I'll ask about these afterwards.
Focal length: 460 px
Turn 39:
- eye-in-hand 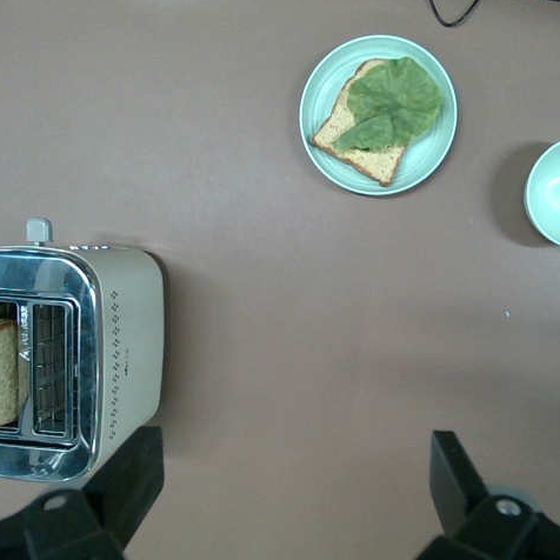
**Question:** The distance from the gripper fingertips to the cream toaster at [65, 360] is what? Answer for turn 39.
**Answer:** 42.2 centimeters

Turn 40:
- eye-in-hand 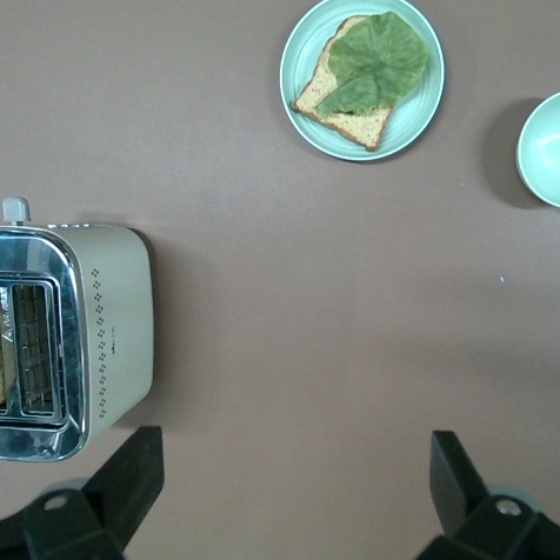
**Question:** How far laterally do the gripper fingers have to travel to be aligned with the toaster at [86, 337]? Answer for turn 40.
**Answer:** 24.0 centimeters left

